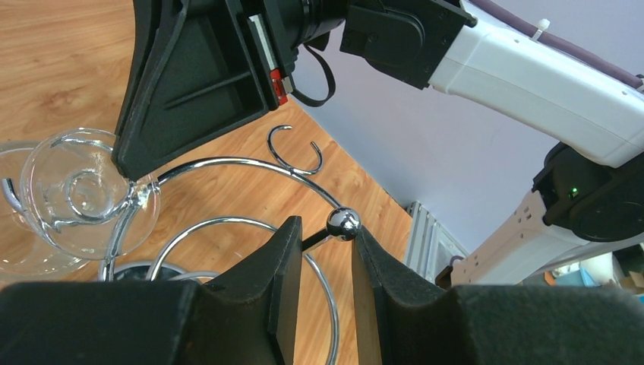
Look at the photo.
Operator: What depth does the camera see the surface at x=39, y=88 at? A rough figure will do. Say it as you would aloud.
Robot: three hundred seventy-six millimetres
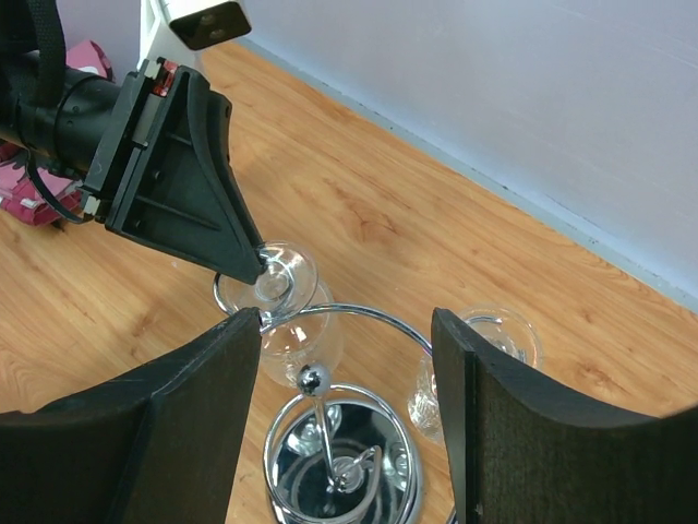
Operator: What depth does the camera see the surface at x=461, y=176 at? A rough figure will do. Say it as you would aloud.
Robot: six hundred forty-four millimetres
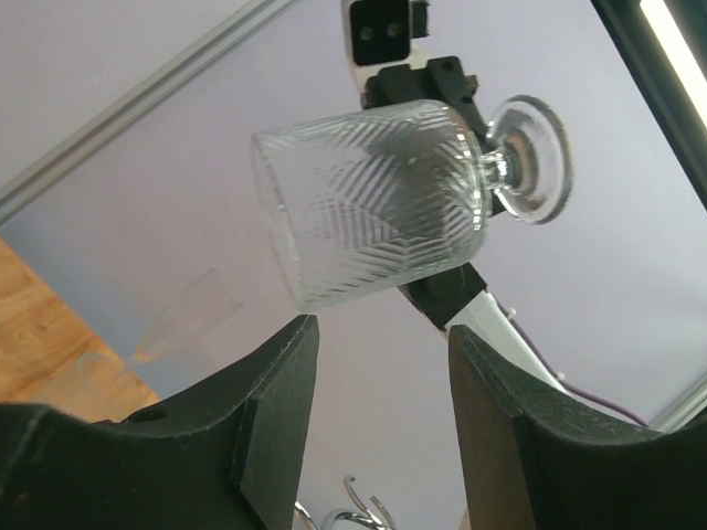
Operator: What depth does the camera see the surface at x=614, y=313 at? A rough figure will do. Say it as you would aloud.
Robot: eight hundred fifty millimetres
